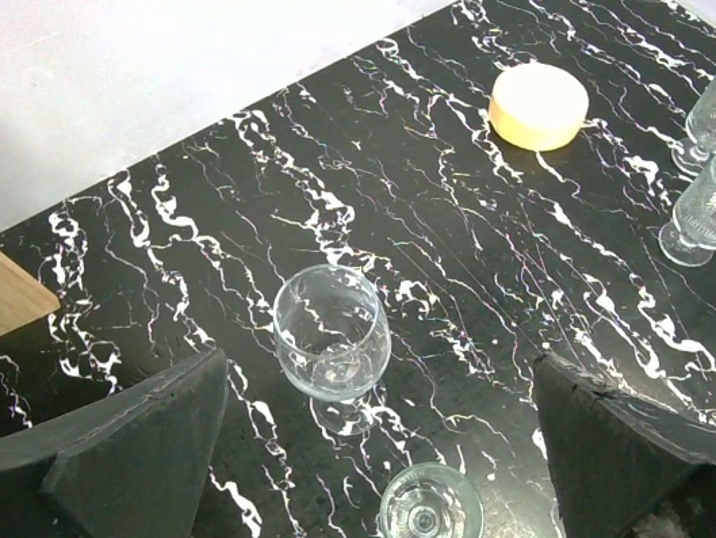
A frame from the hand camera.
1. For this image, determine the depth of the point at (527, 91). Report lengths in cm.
approximately 60.5 cm
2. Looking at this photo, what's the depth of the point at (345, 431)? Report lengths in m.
approximately 0.469 m
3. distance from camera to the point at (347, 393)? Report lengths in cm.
approximately 33.7 cm
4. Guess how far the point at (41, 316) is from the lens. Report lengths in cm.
approximately 54.0 cm
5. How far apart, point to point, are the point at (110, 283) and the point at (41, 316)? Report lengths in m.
approximately 0.072 m
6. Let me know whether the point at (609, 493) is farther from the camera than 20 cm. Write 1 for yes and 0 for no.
0
